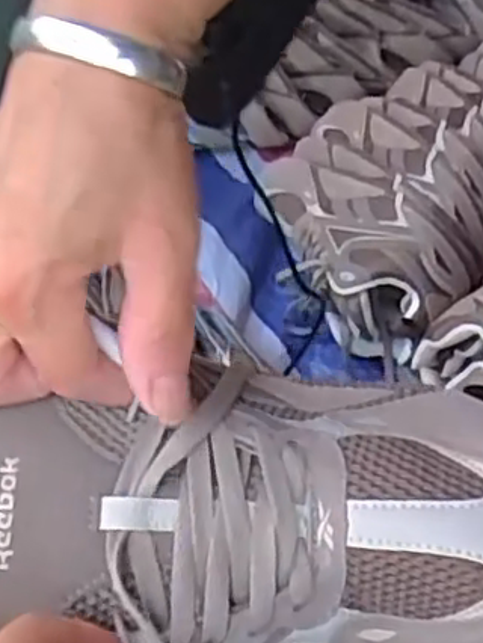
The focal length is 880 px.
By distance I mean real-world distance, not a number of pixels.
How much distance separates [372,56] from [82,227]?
864mm

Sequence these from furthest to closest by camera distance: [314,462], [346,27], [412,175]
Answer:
[346,27] → [412,175] → [314,462]

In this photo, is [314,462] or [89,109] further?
[314,462]

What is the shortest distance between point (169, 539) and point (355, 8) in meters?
0.839

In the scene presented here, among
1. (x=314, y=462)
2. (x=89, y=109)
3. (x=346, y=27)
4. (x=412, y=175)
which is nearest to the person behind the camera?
(x=89, y=109)

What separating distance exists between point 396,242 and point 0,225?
582 millimetres

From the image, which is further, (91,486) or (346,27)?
(346,27)

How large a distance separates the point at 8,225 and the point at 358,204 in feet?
2.029

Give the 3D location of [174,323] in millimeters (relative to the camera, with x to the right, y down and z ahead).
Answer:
(-20, 1, 257)

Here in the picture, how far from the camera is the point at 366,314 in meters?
0.810

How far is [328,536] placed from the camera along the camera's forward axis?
28.2 cm

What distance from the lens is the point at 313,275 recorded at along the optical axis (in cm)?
82.0

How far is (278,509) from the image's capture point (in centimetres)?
28.3

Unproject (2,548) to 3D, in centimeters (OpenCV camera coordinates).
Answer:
(-7.4, 7.0, 26.9)

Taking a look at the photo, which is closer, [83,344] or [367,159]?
[83,344]

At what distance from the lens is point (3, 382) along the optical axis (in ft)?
0.900

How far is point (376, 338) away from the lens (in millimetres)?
854

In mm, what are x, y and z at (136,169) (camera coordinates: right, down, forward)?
(-29, -42, 240)

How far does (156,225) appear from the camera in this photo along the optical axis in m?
0.248

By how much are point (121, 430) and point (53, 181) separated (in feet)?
0.312

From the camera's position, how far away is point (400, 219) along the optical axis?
79.6 centimetres

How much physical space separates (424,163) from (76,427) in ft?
2.029

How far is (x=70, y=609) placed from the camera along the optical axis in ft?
0.871
